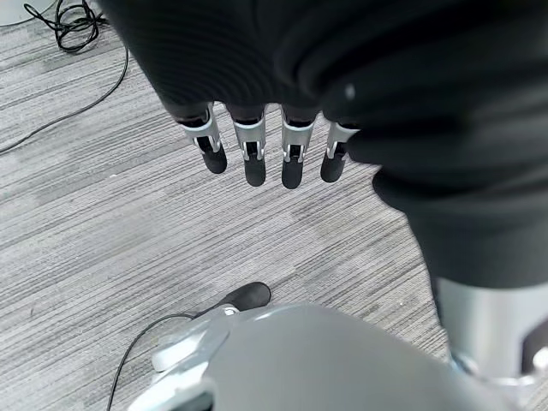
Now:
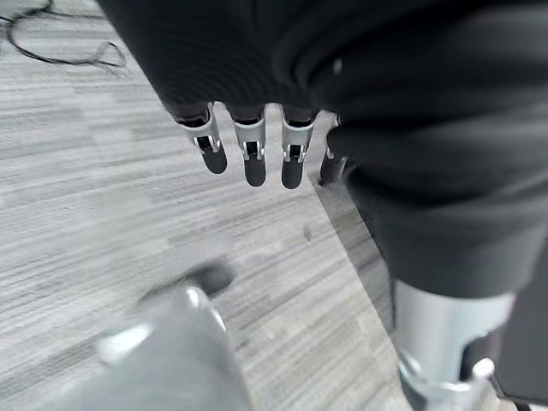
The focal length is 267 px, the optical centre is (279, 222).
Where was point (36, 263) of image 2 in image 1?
[203, 239]
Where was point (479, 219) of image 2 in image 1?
on the gripper
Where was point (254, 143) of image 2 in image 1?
on the gripper
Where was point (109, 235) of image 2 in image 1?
[249, 212]
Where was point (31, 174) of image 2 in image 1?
[186, 167]
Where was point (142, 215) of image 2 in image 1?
[272, 192]
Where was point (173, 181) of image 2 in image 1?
hidden
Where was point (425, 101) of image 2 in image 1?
on the gripper
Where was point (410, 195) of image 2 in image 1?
on the gripper
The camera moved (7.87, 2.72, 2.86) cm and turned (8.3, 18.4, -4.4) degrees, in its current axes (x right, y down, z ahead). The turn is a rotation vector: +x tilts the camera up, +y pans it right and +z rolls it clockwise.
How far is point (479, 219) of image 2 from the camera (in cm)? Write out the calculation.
Match in image 1: it moves with the camera, so can't triangulate
Estimated depth ≈ 5.5 cm
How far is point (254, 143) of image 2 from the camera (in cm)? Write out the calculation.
Match in image 1: it moves with the camera, so can't triangulate
Estimated depth ≈ 15.2 cm
